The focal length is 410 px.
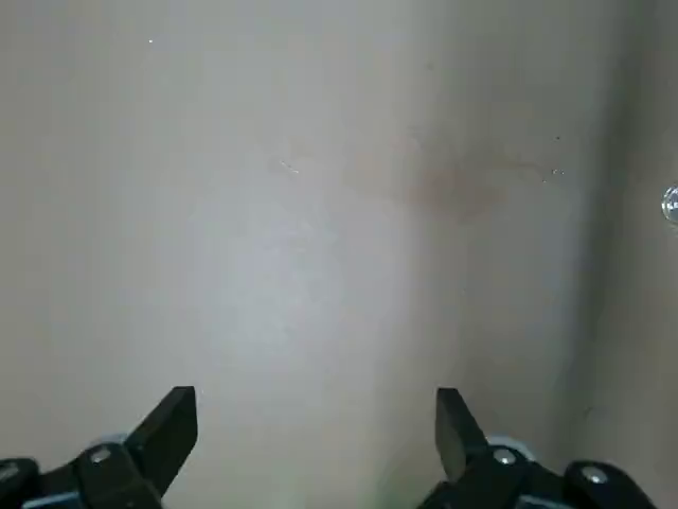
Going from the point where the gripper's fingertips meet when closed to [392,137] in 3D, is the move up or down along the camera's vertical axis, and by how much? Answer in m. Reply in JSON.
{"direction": "up", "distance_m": 0.213}

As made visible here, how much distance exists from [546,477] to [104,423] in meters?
0.73

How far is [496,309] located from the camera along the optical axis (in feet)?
1.91

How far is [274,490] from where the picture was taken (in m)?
0.66

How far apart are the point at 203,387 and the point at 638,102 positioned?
28.31 inches

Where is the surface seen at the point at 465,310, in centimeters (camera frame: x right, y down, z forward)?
(17.8, 7.1, 58.5)

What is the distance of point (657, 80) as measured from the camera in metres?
0.51

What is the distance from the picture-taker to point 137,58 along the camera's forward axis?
53.8cm

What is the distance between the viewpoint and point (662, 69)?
511mm

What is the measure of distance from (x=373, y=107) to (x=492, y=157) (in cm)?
17.0

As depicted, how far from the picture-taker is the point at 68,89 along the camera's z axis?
54.9 centimetres

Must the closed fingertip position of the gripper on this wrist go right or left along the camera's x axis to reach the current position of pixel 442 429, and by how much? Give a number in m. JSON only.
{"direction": "right", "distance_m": 0.043}

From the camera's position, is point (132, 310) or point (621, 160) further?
point (132, 310)

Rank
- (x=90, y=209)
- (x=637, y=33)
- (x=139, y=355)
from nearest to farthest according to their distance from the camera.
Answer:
(x=637, y=33), (x=90, y=209), (x=139, y=355)

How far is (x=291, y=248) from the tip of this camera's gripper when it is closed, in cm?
43.3

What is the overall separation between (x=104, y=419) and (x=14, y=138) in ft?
1.43

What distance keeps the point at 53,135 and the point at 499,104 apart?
1.980ft

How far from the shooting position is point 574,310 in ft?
1.89

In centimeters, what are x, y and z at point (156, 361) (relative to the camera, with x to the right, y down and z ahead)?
(-28.1, 15.3, 62.3)

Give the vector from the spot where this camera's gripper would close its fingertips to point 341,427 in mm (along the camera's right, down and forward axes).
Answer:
(9, 207, 475)

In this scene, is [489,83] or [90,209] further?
[90,209]

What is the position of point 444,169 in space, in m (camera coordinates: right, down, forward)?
(0.138, -0.122, 0.548)

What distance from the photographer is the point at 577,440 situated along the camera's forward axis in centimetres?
61.6

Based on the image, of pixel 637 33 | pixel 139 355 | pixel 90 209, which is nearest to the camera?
pixel 637 33

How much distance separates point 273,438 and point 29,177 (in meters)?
0.52

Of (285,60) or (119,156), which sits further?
(119,156)

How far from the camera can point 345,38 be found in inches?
20.54
